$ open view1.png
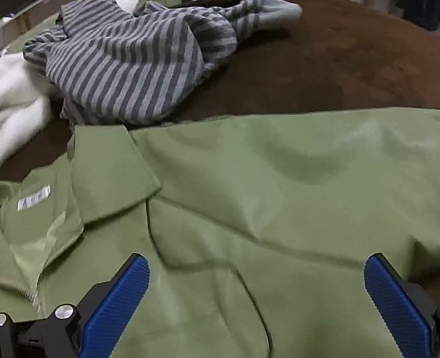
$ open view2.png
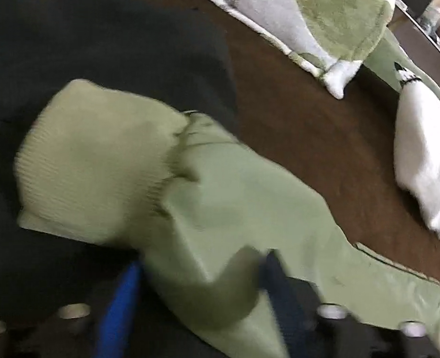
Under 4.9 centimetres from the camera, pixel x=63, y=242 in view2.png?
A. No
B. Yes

A.

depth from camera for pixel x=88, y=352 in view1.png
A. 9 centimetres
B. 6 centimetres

B.

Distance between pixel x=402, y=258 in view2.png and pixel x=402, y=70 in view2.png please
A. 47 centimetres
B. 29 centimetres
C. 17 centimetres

A.

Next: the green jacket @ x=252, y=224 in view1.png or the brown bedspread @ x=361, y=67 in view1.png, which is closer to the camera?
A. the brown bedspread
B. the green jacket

B.

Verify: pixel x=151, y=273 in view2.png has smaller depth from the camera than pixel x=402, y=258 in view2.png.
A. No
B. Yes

B.

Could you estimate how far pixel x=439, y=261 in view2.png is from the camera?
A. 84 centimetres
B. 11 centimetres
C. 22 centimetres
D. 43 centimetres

D.

